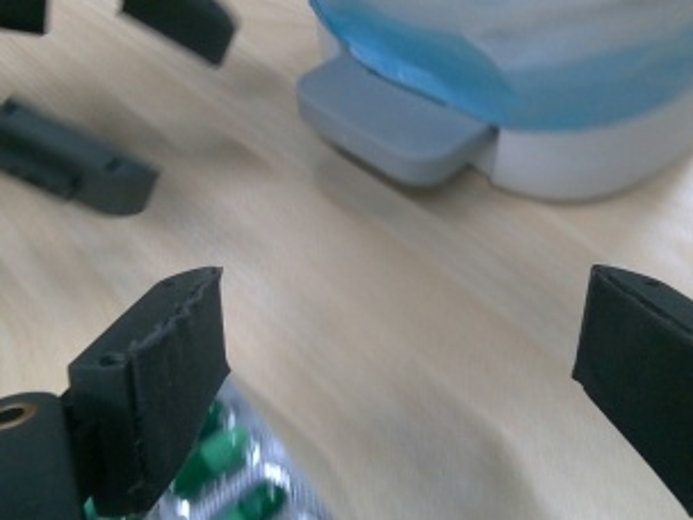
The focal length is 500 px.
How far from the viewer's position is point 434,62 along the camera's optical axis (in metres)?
0.165

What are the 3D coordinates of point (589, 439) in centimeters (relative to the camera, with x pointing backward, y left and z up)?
(-13.4, -6.6, -4.9)

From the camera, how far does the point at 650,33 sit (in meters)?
0.117

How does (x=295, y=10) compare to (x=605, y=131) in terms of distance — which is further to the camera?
(x=295, y=10)

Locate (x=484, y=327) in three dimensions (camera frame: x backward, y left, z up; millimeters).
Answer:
(-155, -43, -21)

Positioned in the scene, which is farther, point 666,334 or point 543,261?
point 543,261

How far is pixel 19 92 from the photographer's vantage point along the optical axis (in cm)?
23.6

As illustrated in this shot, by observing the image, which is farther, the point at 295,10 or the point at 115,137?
the point at 295,10

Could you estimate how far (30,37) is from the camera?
0.265 metres

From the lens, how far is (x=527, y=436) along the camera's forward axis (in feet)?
0.442

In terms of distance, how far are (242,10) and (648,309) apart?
268 millimetres

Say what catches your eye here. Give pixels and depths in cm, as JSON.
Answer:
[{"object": "pale wooden table", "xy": [420, 327], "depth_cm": 15.5}]

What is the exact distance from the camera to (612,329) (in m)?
0.083

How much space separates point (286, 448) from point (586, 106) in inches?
5.04

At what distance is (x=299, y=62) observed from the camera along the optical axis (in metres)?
0.242

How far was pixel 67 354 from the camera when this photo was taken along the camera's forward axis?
15.4 centimetres

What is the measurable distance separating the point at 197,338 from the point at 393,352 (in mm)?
81

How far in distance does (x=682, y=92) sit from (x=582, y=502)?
113 millimetres
